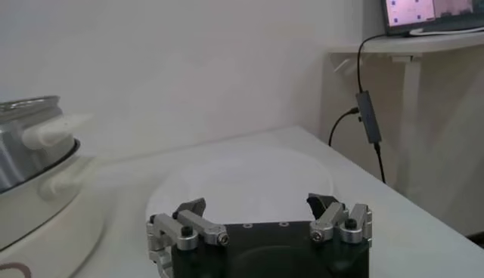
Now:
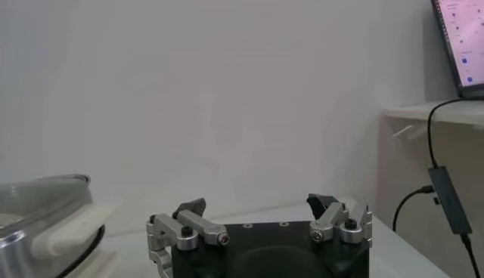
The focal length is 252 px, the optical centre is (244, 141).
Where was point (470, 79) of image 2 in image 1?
[396, 20]
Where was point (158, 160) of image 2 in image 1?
[116, 95]
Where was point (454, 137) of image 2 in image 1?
[380, 72]
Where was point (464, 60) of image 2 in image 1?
[393, 3]
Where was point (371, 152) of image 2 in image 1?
[315, 86]
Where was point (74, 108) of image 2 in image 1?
[14, 37]
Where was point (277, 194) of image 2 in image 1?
[233, 125]
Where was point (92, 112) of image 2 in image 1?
[37, 43]
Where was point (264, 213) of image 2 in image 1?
[222, 142]
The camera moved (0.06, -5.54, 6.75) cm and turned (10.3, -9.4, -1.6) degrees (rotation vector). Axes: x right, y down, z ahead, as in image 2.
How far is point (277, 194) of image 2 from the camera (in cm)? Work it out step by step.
Match in image 1: (233, 125)
Lens distortion: small
With the camera's turn undone = (233, 125) rotated by (-10.3, 9.4, 1.6) degrees = (274, 171)
Shift in y = 171 - 194 = -23 px
Pixels from centre = 171 - 141 = 30 px
Depth = (focal length × move down - pixels from centre × move ahead) / shift = (252 × (-5.54) - 30 × 6.75) / (-23) = (-1396.08 - 202.5) / (-23) = -1598.58 / (-23) = 69.5 cm
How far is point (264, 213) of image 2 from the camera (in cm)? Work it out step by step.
Match in image 1: (222, 142)
Lens distortion: small
With the camera's turn undone = (222, 142) rotated by (-10.3, 9.4, 1.6) degrees = (263, 188)
Shift in y = 188 - 213 = -25 px
Pixels from centre = 188 - 141 = 47 px
Depth = (focal length × move down - pixels from centre × move ahead) / shift = (252 × (-5.54) - 47 × 6.75) / (-25) = (-1396.08 - 317.25) / (-25) = -1713.33 / (-25) = 68.5 cm
